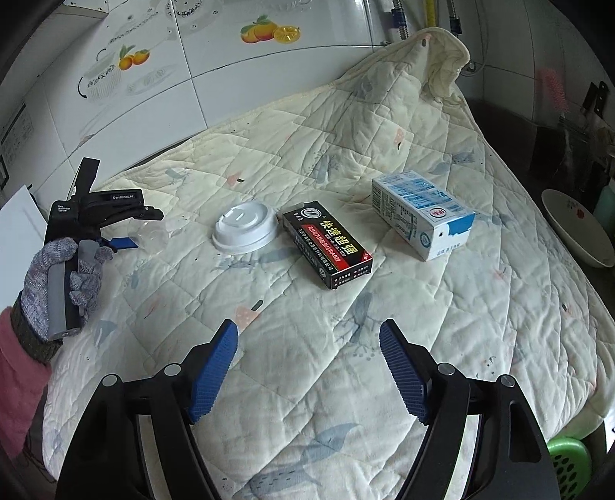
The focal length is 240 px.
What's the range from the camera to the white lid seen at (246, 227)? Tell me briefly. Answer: The white lid seen at (246, 227) sits about 27.8 cm away.
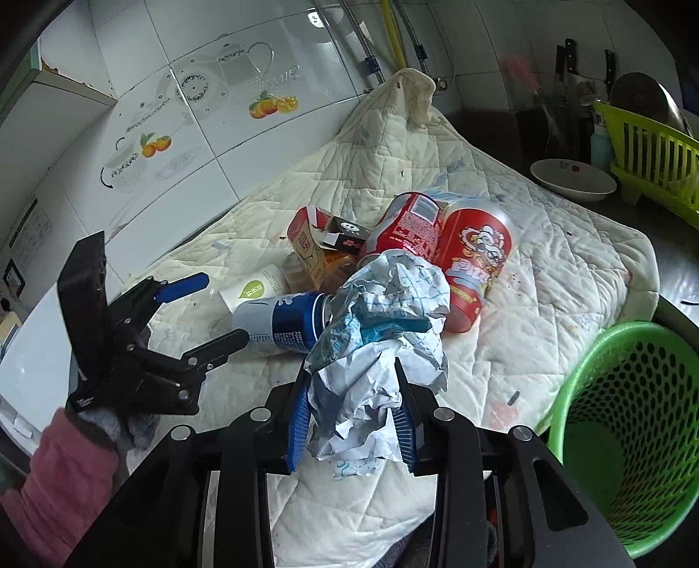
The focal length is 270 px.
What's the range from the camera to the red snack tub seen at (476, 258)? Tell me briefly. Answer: The red snack tub seen at (476, 258) sits about 21.5 cm away.
